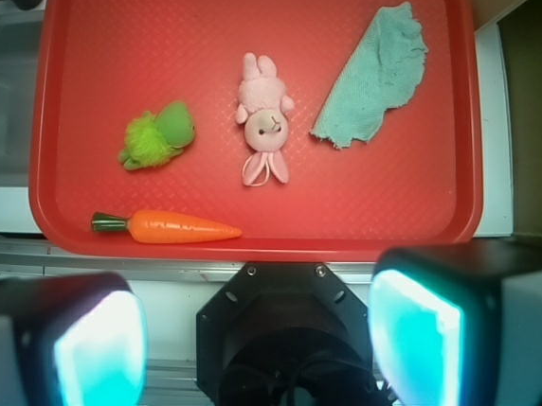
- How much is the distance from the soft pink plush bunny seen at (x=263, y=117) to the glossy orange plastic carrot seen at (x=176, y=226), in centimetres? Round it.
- roughly 11 centimetres
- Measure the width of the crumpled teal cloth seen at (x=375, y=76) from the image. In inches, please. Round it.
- roughly 3 inches
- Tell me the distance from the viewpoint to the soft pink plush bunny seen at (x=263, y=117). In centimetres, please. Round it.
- roughly 25 centimetres
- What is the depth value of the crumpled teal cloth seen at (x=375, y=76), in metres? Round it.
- roughly 0.28 metres
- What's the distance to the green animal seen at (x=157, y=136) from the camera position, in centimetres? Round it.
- roughly 25 centimetres
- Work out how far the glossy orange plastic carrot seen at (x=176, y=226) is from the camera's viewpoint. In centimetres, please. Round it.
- roughly 26 centimetres
